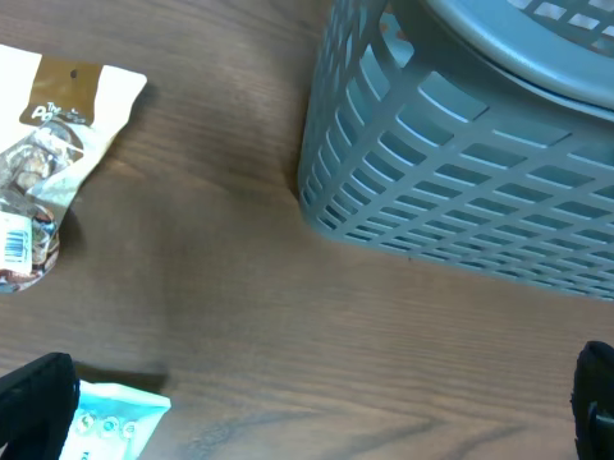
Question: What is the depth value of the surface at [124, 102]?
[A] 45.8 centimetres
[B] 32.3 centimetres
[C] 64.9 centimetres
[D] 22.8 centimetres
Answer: B

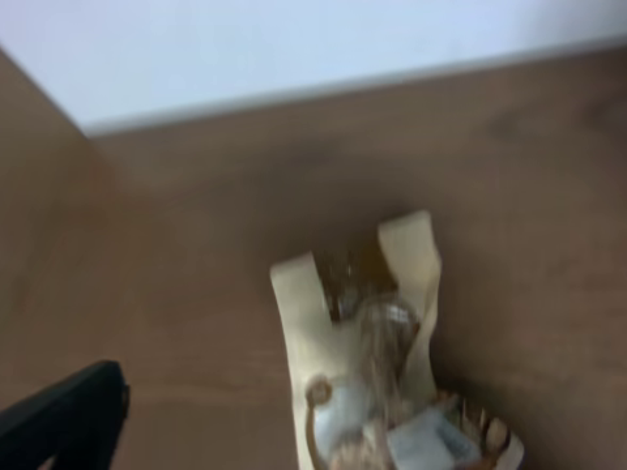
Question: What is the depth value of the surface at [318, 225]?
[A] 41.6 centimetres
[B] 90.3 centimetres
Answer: A

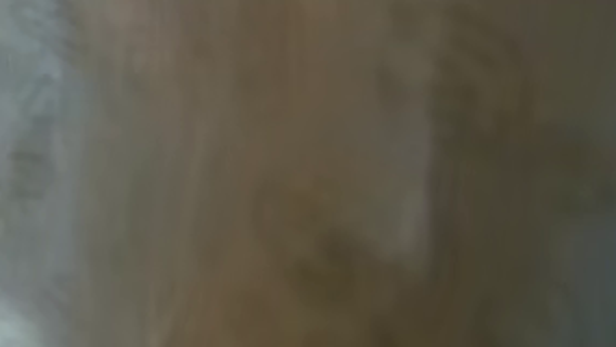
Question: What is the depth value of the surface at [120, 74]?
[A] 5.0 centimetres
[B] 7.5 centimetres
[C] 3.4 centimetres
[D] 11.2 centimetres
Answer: B

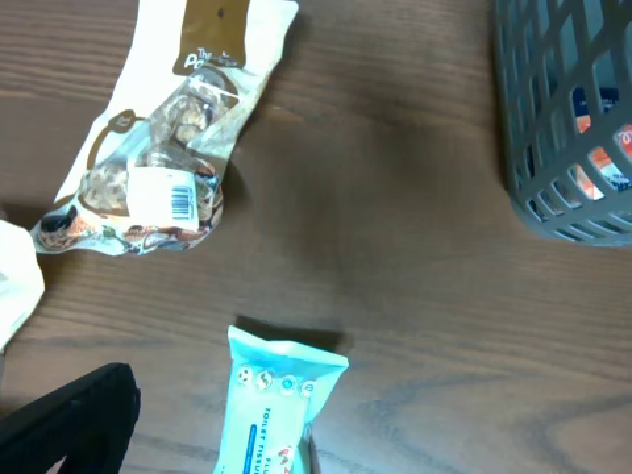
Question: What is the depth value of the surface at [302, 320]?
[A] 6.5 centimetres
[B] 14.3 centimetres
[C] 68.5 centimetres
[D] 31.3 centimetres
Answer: D

